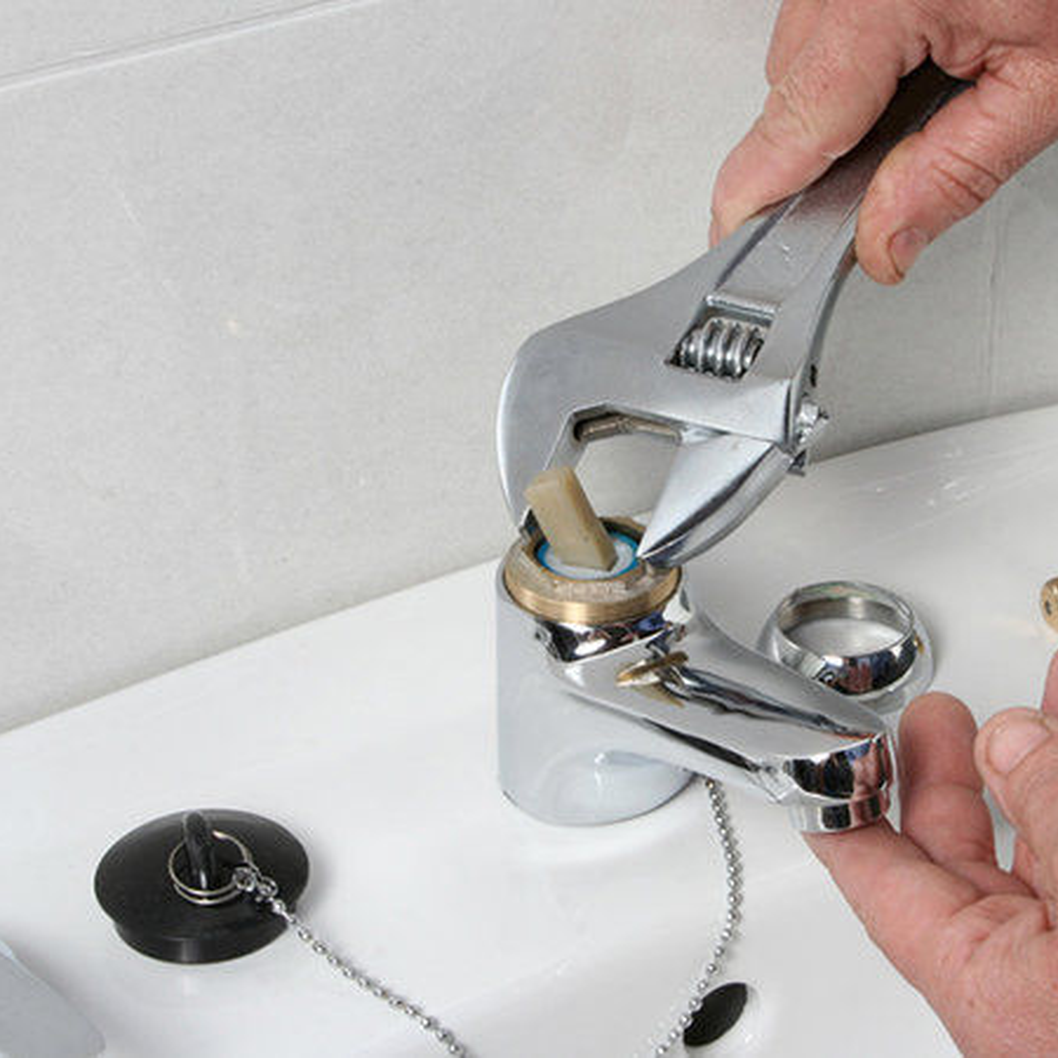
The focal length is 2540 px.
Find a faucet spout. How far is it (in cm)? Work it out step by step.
Location: (666, 711)
Endpoints: (501, 668), (892, 772)
Size in the image = √((892 - 501)² + (772 - 668)²) = 405 px
Actual size ≈ 9.2 cm
Distance from the camera = focal length · actual size / size in the image = 2540 · 9.2 / 405 = 57.7 cm
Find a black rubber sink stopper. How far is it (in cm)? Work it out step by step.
Location: (198, 885)
Endpoints: (99, 904), (306, 864)
Size in the image = √((306 - 99)² + (904 - 864)²) = 211 px
Actual size ≈ 4.9 cm
Distance from the camera = focal length · actual size / size in the image = 2540 · 4.9 / 211 = 59.0 cm
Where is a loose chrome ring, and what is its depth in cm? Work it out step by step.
Location: (852, 643)
Endpoints: (772, 614), (929, 671)
Size in the image = √((929 - 772)² + (671 - 614)²) = 167 px
Actual size ≈ 4.3 cm
Distance from the camera = focal length · actual size / size in the image = 2540 · 4.3 / 167 = 65.4 cm
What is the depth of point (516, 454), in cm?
59.9
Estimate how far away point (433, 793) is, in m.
0.635
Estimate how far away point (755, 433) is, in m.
0.571
